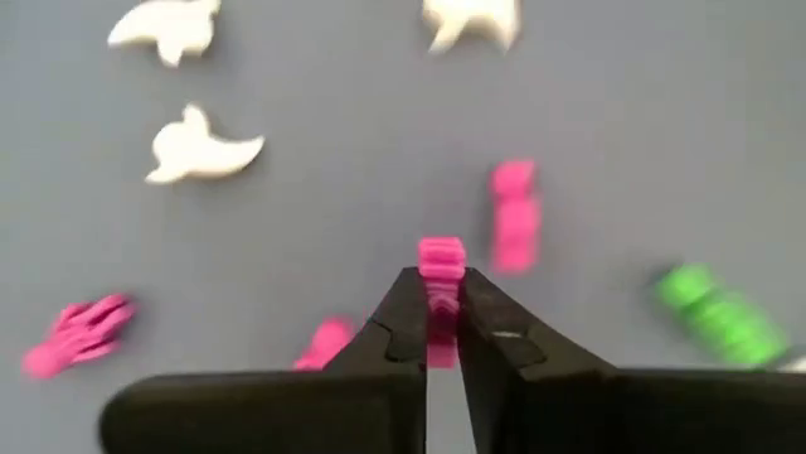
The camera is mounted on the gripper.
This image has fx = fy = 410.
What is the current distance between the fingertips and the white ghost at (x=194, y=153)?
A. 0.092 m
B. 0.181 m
A
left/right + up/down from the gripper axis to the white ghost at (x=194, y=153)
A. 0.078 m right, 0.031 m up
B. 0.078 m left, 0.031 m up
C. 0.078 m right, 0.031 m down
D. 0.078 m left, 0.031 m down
B
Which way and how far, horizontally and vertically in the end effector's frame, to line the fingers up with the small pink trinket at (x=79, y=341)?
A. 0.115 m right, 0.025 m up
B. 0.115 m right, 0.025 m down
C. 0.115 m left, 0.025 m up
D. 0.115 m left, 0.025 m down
D
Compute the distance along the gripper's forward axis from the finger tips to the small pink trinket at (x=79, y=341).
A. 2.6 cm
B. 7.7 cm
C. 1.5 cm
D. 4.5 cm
C
